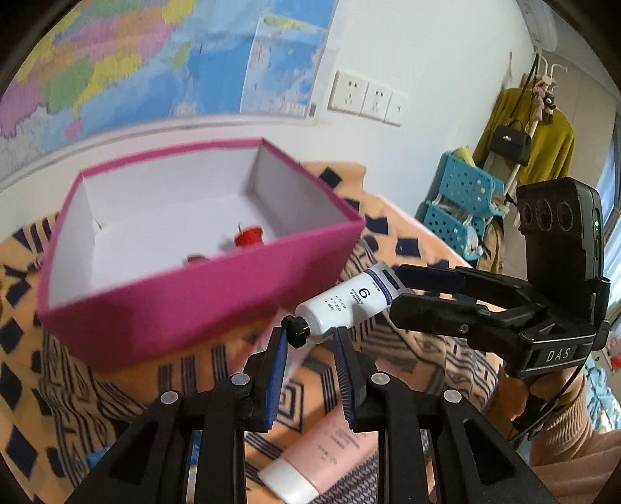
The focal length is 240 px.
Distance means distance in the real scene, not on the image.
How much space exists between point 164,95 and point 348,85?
1.099 feet

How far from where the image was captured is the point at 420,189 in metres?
0.79

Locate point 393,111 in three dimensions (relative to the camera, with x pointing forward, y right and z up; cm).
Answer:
(45.8, 19.9, 39.3)

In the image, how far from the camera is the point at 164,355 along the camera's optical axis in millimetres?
183

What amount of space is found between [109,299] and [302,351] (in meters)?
0.18

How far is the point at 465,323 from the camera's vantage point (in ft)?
0.30

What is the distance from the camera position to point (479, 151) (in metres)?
0.83

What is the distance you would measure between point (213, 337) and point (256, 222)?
0.641ft

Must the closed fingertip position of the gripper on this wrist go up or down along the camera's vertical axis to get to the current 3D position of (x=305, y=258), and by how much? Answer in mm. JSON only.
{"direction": "up", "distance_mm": 47}

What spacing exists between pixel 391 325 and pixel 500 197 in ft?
3.02

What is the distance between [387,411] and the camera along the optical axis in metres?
0.06

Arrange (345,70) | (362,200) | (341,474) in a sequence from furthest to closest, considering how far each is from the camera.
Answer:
(362,200) > (345,70) > (341,474)

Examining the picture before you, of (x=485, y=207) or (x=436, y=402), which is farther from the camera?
(x=485, y=207)

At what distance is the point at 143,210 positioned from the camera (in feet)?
0.95

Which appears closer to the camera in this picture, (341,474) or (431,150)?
(341,474)

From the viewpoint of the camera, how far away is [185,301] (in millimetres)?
154

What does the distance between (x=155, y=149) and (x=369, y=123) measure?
1.459ft

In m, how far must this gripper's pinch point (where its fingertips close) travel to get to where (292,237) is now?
0.08

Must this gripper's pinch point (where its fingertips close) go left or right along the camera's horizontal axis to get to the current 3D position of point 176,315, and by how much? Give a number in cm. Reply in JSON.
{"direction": "left", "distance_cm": 10.2}

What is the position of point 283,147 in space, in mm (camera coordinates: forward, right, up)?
(404, -52, 236)

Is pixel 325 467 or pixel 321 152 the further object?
pixel 321 152

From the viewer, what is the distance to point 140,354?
162mm

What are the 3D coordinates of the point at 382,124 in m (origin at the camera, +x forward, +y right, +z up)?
(0.480, 0.173, 0.361)

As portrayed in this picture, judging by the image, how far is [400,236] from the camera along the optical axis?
41.9cm

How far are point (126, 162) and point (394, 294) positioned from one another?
1.160 feet

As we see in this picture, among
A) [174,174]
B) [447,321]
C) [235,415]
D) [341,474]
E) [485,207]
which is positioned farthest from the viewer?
[485,207]

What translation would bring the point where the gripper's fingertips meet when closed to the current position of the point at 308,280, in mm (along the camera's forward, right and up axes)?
(111, -2, 27)
